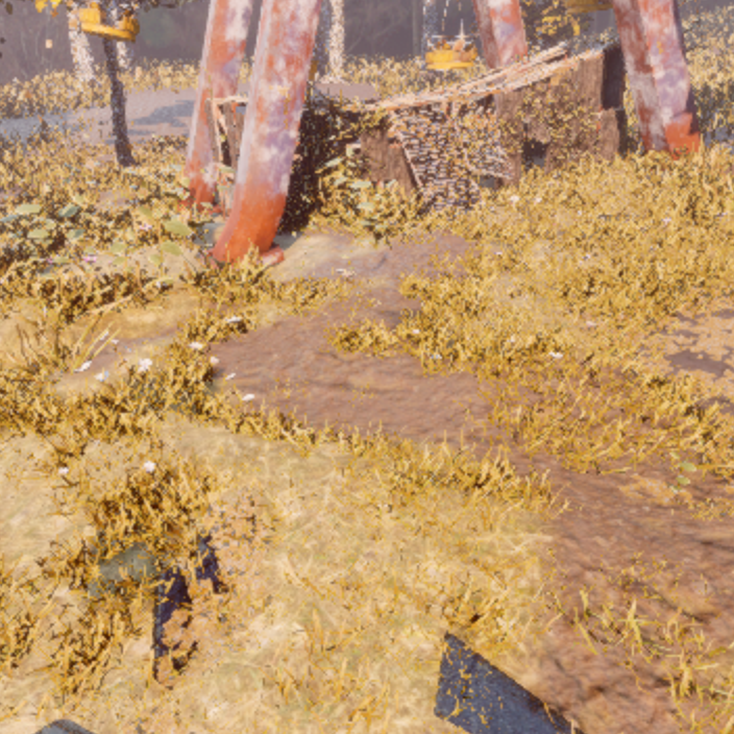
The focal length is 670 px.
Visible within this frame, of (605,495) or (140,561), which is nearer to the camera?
(140,561)

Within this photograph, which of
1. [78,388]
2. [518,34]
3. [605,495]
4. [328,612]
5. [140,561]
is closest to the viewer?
[328,612]

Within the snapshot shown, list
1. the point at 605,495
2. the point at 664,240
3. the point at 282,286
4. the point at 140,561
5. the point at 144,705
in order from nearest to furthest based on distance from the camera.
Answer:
the point at 144,705 → the point at 140,561 → the point at 605,495 → the point at 282,286 → the point at 664,240

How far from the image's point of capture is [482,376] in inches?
441

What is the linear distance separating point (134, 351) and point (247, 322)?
2577 mm

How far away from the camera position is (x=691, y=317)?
14424 millimetres

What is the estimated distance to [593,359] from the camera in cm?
1084

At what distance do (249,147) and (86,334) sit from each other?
803cm

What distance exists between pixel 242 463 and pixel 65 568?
2.44 metres

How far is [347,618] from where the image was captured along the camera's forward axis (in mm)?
6455

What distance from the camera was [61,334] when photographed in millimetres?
14040

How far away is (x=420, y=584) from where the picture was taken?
6806 mm

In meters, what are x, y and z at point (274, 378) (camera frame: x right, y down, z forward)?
(-1.66, 0.23, 11.52)

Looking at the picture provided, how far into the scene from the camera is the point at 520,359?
1096cm

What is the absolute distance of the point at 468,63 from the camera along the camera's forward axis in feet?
79.7

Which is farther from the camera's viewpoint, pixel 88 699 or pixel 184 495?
pixel 184 495

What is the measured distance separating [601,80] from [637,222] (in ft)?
26.5

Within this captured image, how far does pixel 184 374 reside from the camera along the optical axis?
449 inches

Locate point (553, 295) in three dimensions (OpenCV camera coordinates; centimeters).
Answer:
(373, -140, 1461)

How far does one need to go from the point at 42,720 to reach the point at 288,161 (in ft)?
52.4

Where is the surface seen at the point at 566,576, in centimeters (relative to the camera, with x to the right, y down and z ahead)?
(194, 211, 680)

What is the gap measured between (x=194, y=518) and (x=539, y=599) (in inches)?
155
